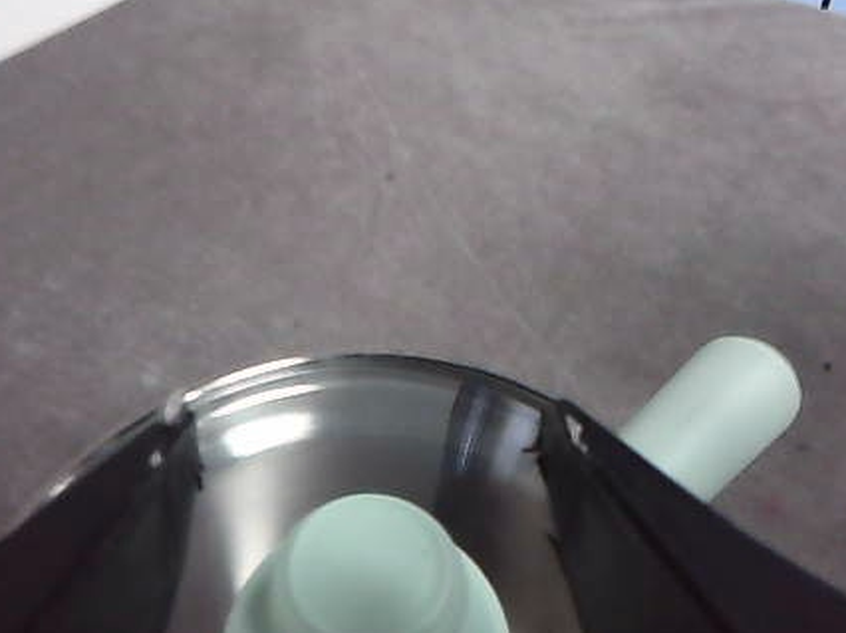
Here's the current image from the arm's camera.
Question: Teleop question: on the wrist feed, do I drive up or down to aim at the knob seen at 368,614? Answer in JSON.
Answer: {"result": "down"}

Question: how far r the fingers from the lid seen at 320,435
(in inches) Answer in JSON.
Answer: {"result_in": 4.4}

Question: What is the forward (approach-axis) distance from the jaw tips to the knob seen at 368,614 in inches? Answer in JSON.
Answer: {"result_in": 0.2}

